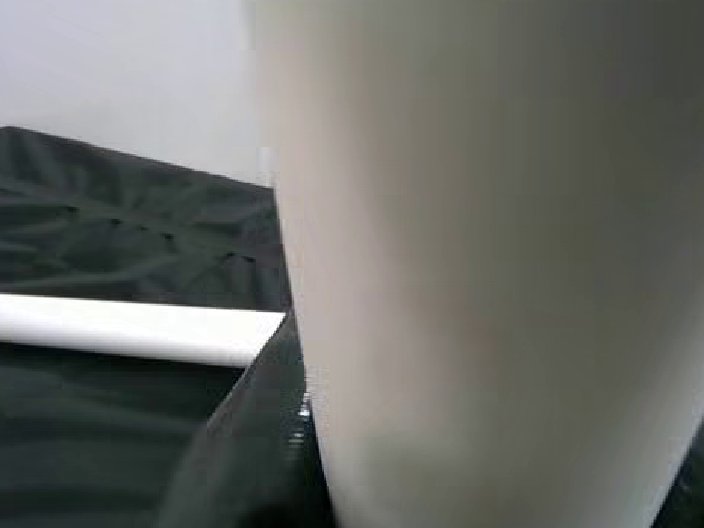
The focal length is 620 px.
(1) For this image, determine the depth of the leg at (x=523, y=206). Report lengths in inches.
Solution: 1.7 inches
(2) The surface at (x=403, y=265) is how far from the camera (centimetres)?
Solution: 4.9 centimetres
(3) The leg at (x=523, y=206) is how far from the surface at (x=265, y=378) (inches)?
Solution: 1.5 inches
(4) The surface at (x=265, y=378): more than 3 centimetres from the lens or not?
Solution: yes
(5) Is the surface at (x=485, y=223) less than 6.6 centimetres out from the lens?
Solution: yes
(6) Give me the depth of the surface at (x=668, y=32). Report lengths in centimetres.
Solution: 3.5 centimetres
